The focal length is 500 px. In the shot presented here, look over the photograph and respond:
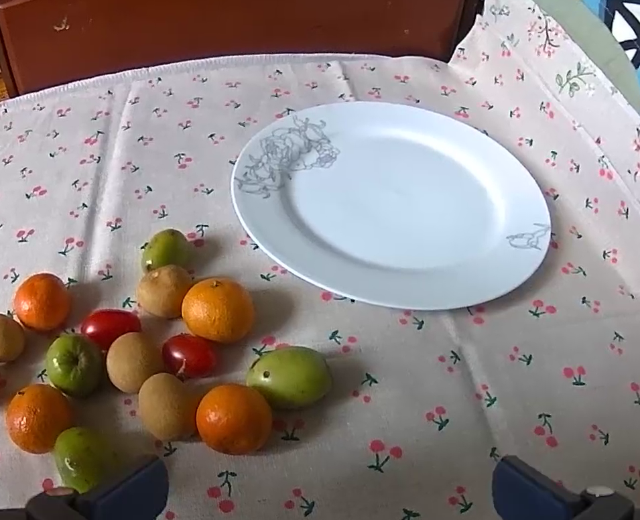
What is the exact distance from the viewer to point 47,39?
1.222ft

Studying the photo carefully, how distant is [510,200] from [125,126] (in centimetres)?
29.2

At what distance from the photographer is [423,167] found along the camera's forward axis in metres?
0.34

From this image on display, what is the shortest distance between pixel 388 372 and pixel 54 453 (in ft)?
0.52

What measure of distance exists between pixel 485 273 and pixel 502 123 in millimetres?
193

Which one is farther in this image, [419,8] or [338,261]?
[419,8]

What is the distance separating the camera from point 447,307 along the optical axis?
0.25 metres

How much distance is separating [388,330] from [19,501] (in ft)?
0.66

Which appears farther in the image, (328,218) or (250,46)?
(250,46)

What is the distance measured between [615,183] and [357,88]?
22.7 centimetres

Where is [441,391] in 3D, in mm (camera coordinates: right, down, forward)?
(58, 61, 225)

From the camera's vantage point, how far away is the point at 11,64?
38.1 centimetres

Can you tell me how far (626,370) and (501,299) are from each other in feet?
0.28

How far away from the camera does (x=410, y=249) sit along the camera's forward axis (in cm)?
28.8

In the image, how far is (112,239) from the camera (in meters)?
0.28

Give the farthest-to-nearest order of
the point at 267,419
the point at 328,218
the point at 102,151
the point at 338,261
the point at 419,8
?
the point at 419,8 → the point at 102,151 → the point at 328,218 → the point at 338,261 → the point at 267,419

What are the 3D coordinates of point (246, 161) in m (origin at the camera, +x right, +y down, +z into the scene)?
(-0.047, -0.065, 0.318)

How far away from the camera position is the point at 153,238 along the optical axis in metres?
0.26

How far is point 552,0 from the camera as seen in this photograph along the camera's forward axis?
332 millimetres

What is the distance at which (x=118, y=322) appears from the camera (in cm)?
22.8

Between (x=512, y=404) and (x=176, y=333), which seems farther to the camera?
(x=176, y=333)

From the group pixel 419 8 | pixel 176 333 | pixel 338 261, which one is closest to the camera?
pixel 176 333

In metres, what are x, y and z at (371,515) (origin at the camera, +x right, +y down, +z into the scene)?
(0.021, 0.104, 0.184)
